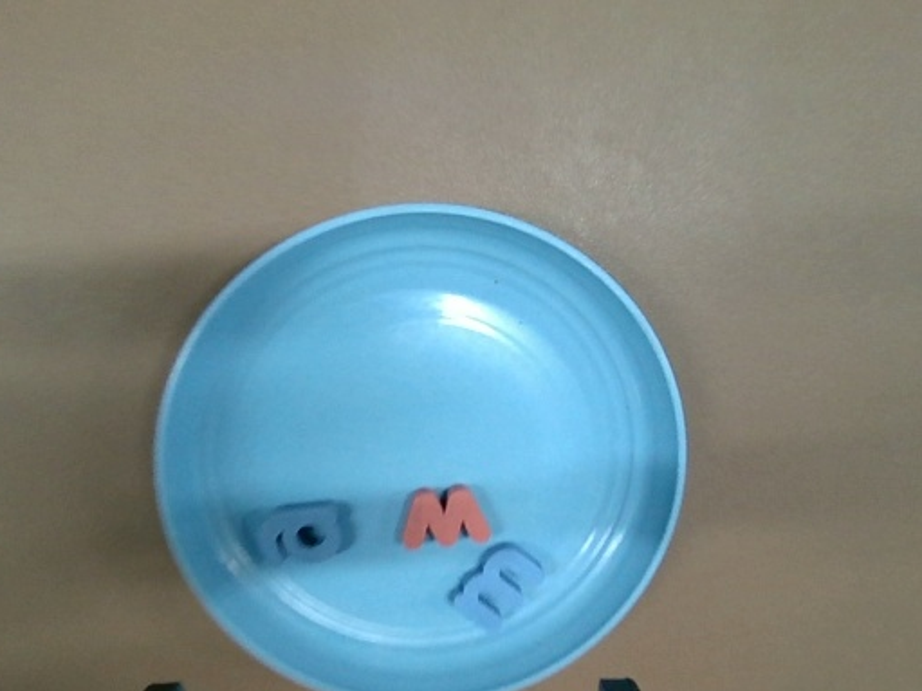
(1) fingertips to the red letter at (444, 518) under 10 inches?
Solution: Yes.
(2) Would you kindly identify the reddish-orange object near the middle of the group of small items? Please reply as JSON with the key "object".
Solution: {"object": "letter M"}
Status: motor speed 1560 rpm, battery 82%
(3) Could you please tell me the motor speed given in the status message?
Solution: 1560 rpm
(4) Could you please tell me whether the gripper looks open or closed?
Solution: The gripper looks open, with its two tips set well apart at the bottom edge of the view.
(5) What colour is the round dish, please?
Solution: The round dish is light blue.
